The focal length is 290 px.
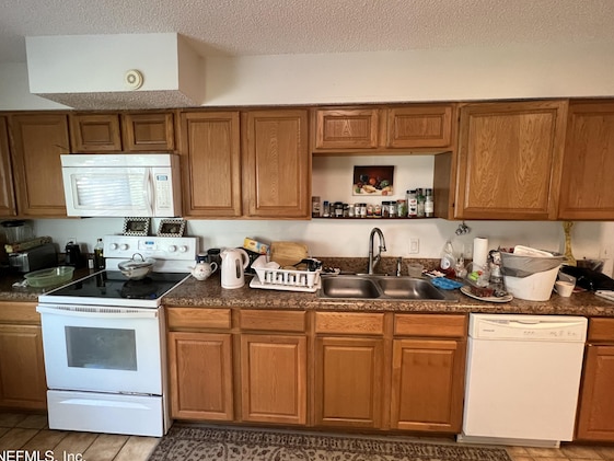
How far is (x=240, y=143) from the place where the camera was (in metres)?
1.99

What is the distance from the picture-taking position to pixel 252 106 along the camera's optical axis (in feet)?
6.42

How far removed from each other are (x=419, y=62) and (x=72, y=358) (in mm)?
2887

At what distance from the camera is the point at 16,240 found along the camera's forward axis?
2.35m

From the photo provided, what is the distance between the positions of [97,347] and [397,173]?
2.38 metres

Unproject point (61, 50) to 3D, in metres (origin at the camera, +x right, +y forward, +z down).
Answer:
(-1.44, 1.61, -1.05)

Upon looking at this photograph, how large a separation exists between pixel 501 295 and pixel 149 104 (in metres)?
2.55

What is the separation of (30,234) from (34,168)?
0.70 meters

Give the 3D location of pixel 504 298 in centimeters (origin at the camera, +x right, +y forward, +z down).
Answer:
(115, 178, 39)

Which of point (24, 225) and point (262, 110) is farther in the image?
point (24, 225)

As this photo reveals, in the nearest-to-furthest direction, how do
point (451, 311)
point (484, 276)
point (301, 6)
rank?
point (301, 6) < point (451, 311) < point (484, 276)

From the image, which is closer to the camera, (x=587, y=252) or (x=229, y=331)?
(x=229, y=331)

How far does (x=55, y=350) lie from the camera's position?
182 cm

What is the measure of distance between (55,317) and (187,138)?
55.1 inches

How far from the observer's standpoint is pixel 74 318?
5.79 ft

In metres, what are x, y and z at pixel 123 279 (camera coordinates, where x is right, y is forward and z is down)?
(-1.35, 2.11, 0.36)

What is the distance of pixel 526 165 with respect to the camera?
1876 millimetres

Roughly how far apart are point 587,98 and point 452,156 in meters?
0.85

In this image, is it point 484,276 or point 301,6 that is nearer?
point 301,6

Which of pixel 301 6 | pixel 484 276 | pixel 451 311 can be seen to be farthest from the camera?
pixel 484 276

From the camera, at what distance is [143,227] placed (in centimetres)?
233

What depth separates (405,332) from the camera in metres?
1.79

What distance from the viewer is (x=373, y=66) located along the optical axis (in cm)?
187
